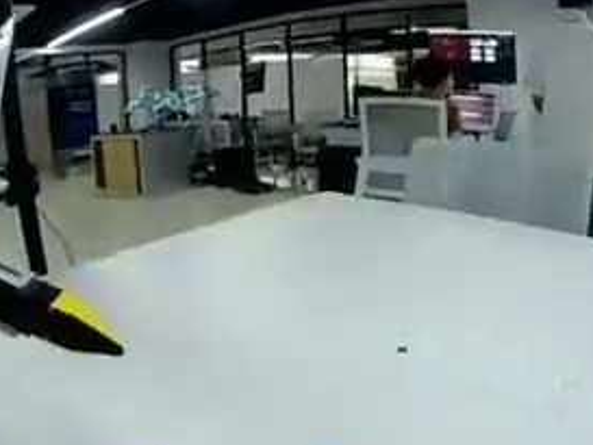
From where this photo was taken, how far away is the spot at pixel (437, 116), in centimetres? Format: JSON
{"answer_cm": 213}
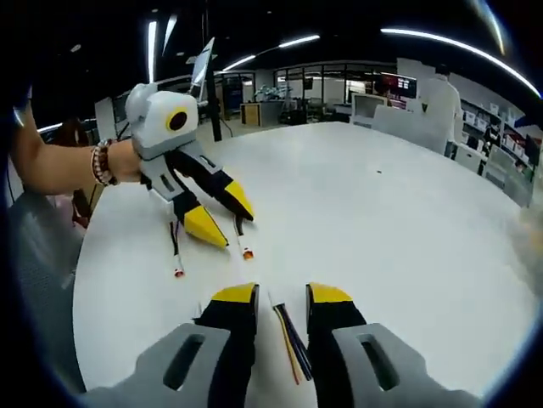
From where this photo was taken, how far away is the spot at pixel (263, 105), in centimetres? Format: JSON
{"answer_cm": 420}
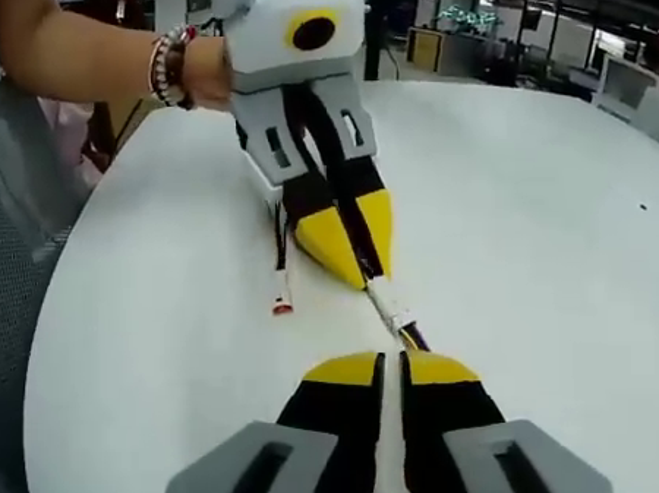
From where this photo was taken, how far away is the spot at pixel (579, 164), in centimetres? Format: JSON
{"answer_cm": 29}
